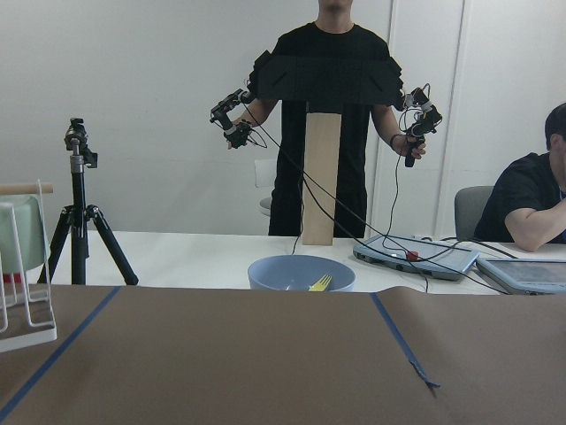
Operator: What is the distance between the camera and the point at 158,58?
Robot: The camera is 2.251m from the point at 158,58.
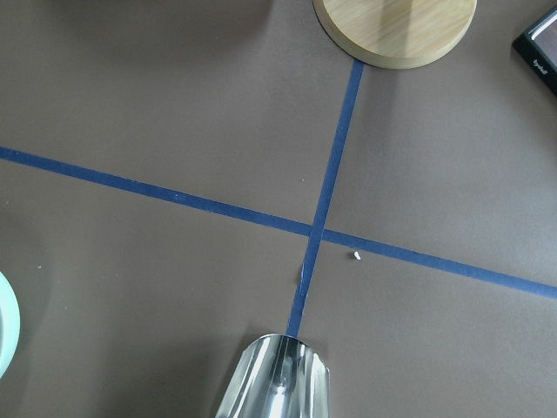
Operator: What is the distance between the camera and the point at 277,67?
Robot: The camera is 0.358m from the point at 277,67.
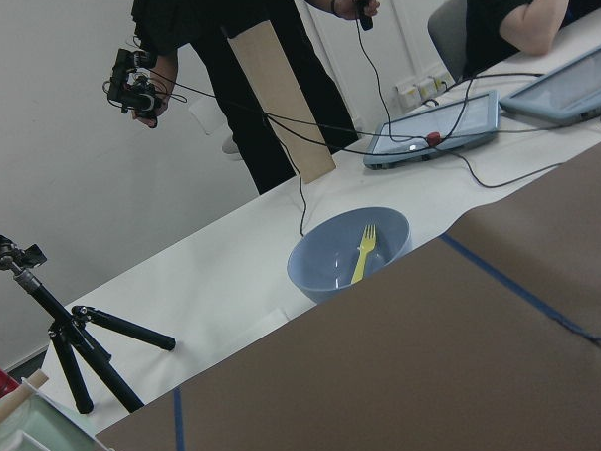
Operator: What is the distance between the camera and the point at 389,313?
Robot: The camera is 0.524m from the point at 389,313.
